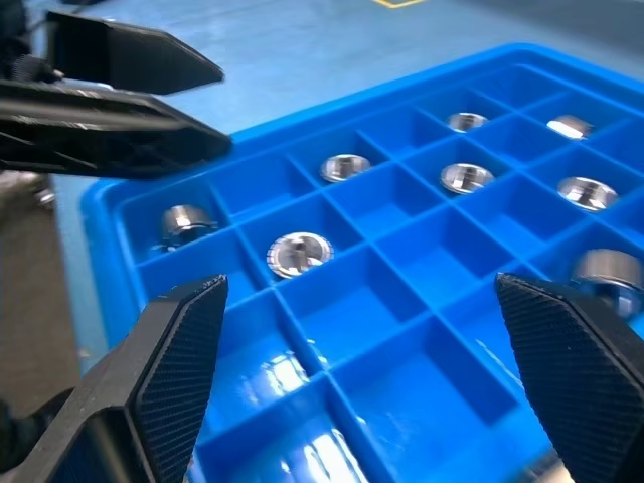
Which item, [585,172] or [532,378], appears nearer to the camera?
[532,378]

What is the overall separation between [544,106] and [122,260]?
0.947 ft

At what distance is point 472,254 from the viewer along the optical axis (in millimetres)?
214

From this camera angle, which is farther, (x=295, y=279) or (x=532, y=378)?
(x=295, y=279)

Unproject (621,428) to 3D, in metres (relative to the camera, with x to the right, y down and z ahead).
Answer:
(0.049, 0.030, 0.063)

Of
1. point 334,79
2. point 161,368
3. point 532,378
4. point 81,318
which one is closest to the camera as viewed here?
point 161,368

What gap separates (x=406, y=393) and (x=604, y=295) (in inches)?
4.09

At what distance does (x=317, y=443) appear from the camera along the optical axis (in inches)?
6.57

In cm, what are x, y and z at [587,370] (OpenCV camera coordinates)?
(4.8, 2.3, 7.0)

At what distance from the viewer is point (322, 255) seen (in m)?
0.220

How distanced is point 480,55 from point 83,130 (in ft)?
0.933

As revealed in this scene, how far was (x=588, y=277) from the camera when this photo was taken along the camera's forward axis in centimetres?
18.6

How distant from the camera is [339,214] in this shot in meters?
0.221

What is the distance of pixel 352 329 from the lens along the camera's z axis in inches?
8.07

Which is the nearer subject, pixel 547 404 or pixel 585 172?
pixel 547 404

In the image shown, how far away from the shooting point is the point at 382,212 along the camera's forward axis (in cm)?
25.8

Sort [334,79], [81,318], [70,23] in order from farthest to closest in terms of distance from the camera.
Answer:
1. [334,79]
2. [81,318]
3. [70,23]

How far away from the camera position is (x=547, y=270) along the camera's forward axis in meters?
0.202

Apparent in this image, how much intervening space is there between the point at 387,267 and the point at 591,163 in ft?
0.497

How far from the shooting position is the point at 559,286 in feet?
0.281

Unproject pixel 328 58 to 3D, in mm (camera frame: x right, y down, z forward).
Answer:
(14, -207, 451)

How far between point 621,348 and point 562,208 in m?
0.173

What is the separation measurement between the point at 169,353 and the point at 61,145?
0.074 metres
